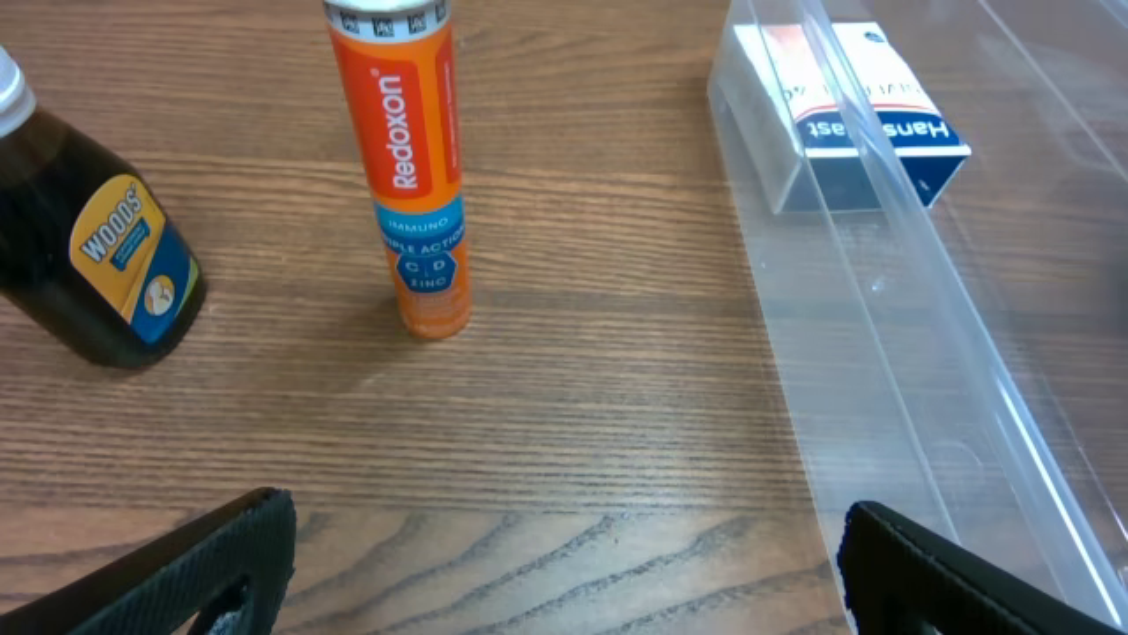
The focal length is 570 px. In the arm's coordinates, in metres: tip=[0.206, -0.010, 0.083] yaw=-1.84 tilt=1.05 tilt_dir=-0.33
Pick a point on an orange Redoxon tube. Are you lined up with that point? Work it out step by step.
Orange Redoxon tube: at (393, 41)
Going straight down, the gripper lands at: (531, 601)
Offset right in the picture: about -0.039 m
Offset up in the picture: about 0.092 m
Picture right, in the arm's axes = (cos(yaw), sin(yaw)) = (cos(-1.84), sin(-1.84)) = (-0.266, -0.964)
Picture up, in the arm's axes = (-sin(yaw), cos(yaw)) = (0.964, -0.266)
Move = offset right * picture right + offset up * picture up = -0.039 * (-0.266, -0.964) + 0.092 * (0.964, -0.266) = (0.099, 0.013) m
New position = tip + move = (0.206, -0.010) + (0.099, 0.013) = (0.305, 0.003) m
Distance to move = sqrt(0.099^2 + 0.013^2) = 0.100 m
Lined up (within 0.02 m)? 0.100 >= 0.02, so no
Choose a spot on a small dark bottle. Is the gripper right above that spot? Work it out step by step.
Small dark bottle: at (99, 270)
Going straight down, the gripper lands at: (531, 601)
Offset right in the picture: about -0.134 m
Offset up in the picture: about 0.081 m
Picture right, in the arm's axes = (cos(yaw), sin(yaw)) = (cos(-1.84), sin(-1.84)) = (-0.266, -0.964)
Picture up, in the arm's axes = (-sin(yaw), cos(yaw)) = (0.964, -0.266)
Move = offset right * picture right + offset up * picture up = -0.134 * (-0.266, -0.964) + 0.081 * (0.964, -0.266) = (0.114, 0.108) m
New position = tip + move = (0.206, -0.010) + (0.114, 0.108) = (0.320, 0.098) m
Distance to move = sqrt(0.114^2 + 0.108^2) = 0.157 m
Lined up (within 0.02 m)? 0.157 >= 0.02, so no
